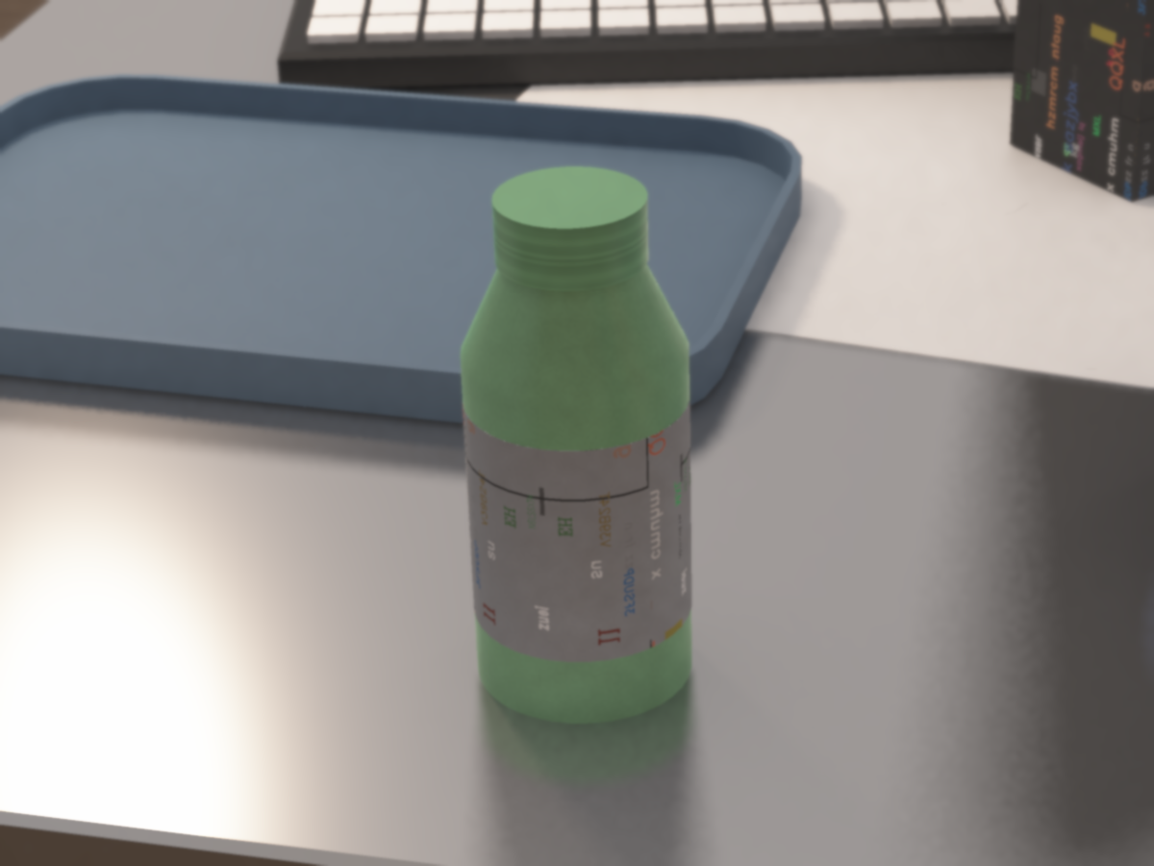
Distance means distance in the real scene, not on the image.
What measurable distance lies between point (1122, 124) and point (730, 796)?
312 millimetres

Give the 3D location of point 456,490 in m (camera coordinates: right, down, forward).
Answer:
(-0.029, 0.014, 0.620)

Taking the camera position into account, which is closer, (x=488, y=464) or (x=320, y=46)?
(x=488, y=464)

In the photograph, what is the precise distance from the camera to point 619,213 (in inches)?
19.51

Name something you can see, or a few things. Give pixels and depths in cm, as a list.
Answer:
- bottle [578, 456]: 50.4 cm

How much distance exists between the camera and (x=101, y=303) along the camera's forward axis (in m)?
0.71

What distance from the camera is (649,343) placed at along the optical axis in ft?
1.65

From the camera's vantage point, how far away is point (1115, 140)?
0.75 meters

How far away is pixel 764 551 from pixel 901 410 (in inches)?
3.01

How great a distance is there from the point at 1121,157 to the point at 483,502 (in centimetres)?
30.5

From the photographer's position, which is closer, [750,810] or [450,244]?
[750,810]

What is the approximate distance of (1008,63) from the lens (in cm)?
84.6

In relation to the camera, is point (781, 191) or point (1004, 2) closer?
point (781, 191)

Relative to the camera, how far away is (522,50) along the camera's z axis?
2.772ft

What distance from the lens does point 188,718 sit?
54.0 centimetres

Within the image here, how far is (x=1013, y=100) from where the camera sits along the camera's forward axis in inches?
31.00

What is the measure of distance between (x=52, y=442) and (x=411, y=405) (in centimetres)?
8.9

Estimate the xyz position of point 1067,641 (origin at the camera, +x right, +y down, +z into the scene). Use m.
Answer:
(0.104, 0.044, 0.556)
